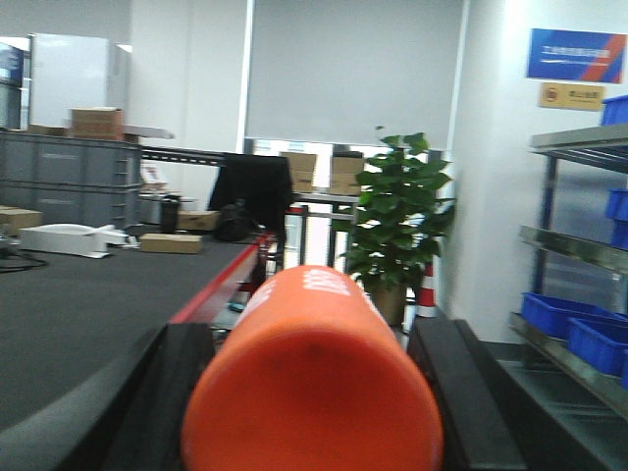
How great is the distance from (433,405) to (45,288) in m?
1.39

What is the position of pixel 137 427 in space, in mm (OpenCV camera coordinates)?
(-30, 38, 87)

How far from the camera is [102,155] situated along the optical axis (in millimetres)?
2247

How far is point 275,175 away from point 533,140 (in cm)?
136.7

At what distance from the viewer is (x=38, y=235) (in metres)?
1.72

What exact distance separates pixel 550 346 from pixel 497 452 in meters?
2.68

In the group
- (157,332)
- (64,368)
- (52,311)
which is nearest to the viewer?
(157,332)

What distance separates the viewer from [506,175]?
9.451 feet

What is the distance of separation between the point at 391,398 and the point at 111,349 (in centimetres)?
88.8

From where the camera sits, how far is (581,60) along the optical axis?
2.79 meters

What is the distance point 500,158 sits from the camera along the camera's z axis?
9.435 ft

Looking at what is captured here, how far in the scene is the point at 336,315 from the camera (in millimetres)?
93

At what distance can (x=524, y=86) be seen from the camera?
2833mm

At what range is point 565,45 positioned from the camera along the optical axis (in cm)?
278.7

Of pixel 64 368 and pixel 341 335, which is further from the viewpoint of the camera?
pixel 64 368

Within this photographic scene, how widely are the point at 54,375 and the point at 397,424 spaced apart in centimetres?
77.4

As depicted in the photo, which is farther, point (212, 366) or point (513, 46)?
point (513, 46)

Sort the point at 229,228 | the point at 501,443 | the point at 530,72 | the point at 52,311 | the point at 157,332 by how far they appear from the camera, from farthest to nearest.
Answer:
the point at 530,72 → the point at 229,228 → the point at 52,311 → the point at 157,332 → the point at 501,443

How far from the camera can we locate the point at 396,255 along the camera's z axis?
335.5 cm

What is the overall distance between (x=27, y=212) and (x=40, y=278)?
2.589 ft

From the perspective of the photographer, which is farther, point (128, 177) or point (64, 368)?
point (128, 177)

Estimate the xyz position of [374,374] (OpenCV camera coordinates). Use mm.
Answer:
(13, 28, 87)

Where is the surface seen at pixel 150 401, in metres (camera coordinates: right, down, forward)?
(-0.030, 0.036, 0.094)
